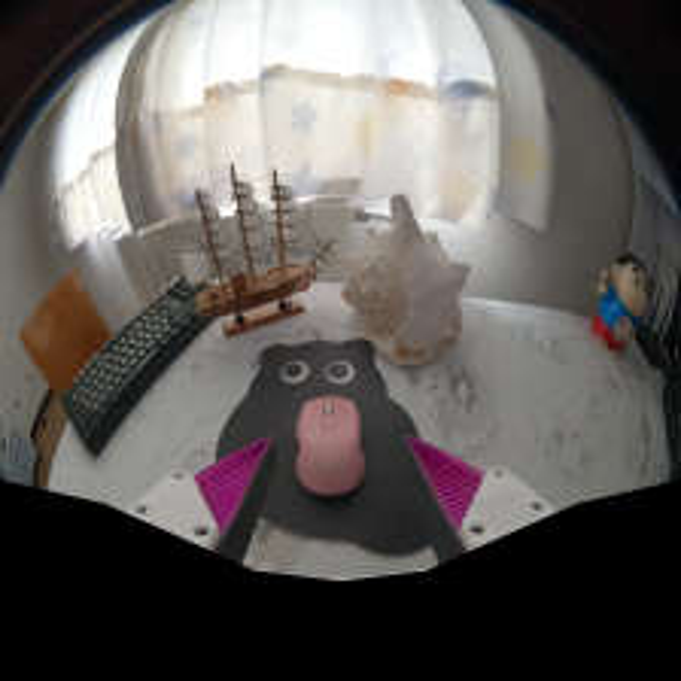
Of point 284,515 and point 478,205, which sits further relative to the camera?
point 478,205

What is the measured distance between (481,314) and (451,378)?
0.569 ft

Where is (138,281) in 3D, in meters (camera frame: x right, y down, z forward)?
(-0.739, -0.212, 0.739)

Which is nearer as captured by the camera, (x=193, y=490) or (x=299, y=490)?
(x=193, y=490)

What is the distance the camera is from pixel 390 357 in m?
0.34

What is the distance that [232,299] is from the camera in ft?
1.11

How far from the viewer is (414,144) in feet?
1.33

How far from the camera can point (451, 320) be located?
330 mm

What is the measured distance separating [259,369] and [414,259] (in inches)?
9.49

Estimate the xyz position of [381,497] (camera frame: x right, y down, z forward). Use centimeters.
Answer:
(3.9, 15.1, 22.0)

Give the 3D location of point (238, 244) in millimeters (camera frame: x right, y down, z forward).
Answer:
(-133, -123, 313)

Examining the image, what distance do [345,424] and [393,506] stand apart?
0.314 ft

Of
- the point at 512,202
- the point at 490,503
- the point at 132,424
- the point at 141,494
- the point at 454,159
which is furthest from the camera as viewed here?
the point at 512,202

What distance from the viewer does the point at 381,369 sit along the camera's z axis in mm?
340

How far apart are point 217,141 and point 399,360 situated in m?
0.63

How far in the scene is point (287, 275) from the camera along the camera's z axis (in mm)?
378

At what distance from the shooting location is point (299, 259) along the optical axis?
39.2 centimetres

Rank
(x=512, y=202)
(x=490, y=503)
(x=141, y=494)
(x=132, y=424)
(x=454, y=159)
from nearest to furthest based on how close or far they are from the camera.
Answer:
(x=490, y=503) → (x=141, y=494) → (x=132, y=424) → (x=454, y=159) → (x=512, y=202)

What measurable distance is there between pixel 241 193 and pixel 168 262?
590 millimetres

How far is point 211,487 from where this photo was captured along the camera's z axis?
91mm

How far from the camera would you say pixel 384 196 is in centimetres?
52.4

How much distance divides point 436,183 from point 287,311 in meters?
0.40

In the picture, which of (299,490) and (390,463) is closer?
(299,490)
